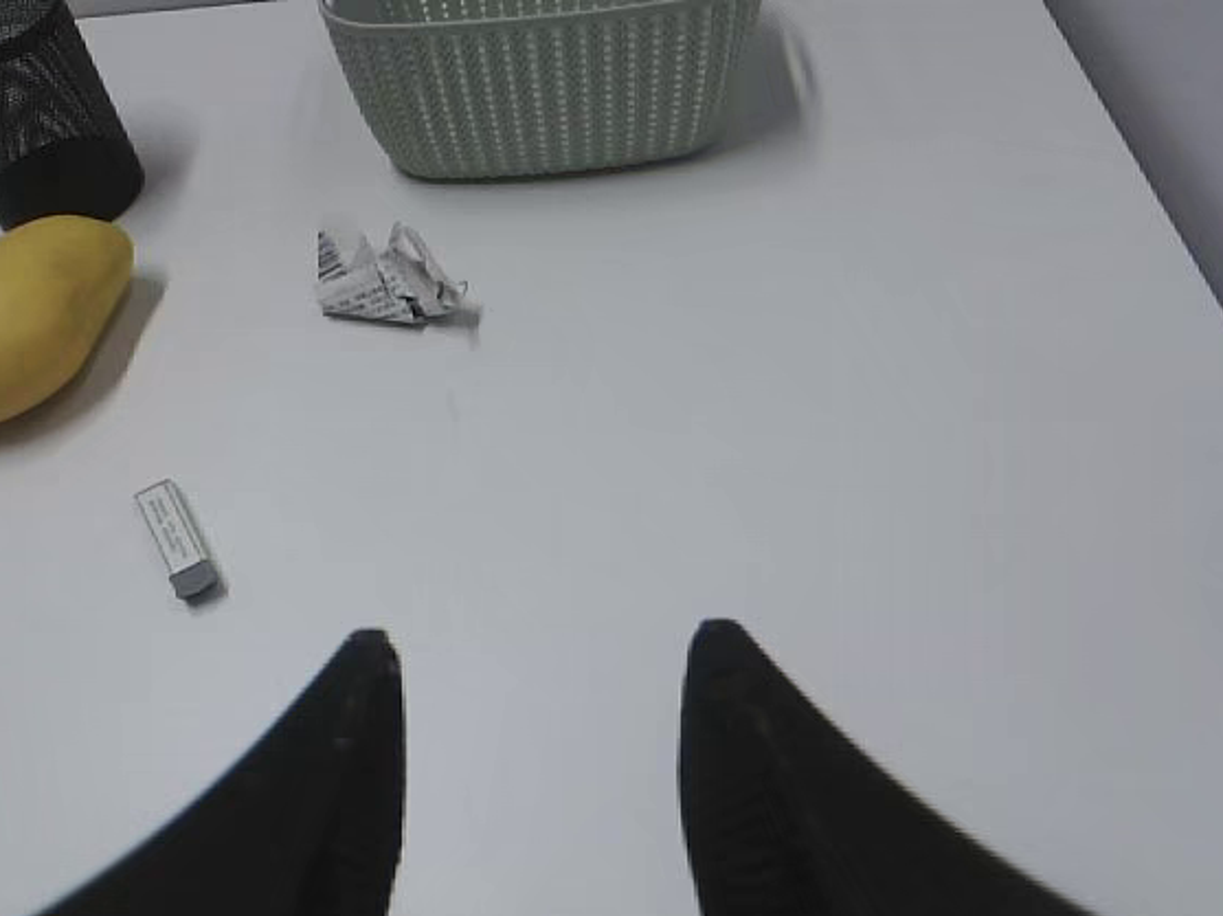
How wide does the hand have to open to take the waste paper?
(A) 1.9 centimetres
(B) 4.2 centimetres
(C) 9.3 centimetres

B

Tell me how far into the scene the pen holder sits, measured from the camera.
(A) 10.8 centimetres
(B) 17.7 centimetres
(C) 28.8 centimetres
(D) 47.0 centimetres

D

What's the 3D distance the mango seen at (20,317) to the basket seen at (541,86)?
(A) 46.6 centimetres
(B) 11.5 centimetres
(C) 23.2 centimetres
(D) 93.8 centimetres

C

